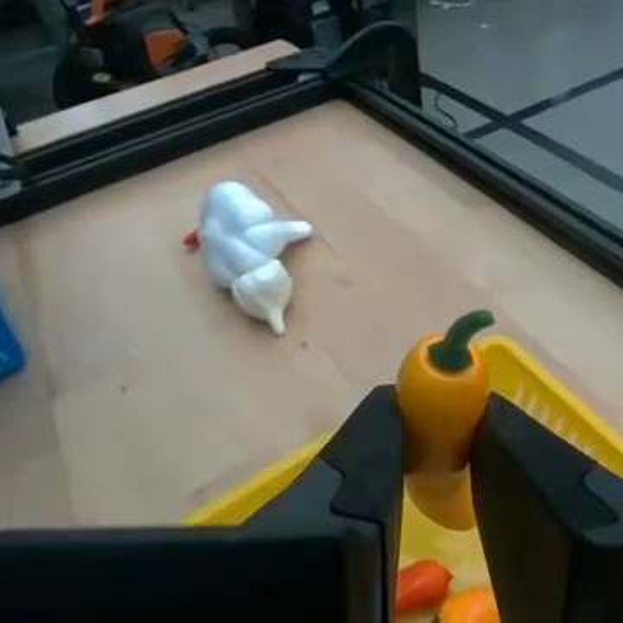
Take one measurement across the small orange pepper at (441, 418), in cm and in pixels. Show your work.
True size ≈ 1.3 cm
Edges: (402, 417), (478, 420)
Size in pixels = √((478 - 402)² + (420 - 417)²) = 76 px
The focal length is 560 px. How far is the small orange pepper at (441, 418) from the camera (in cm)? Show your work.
Depth = focal length × true size / size in pixels = 560 × 1.3 / 76 = 9.6 cm
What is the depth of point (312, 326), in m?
0.323
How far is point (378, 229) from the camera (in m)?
0.379
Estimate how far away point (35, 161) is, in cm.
45.3
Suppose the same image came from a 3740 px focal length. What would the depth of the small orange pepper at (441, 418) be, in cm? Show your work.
Depth = focal length × true size / size in pixels = 3740 × 1.3 / 76 = 64.0 cm
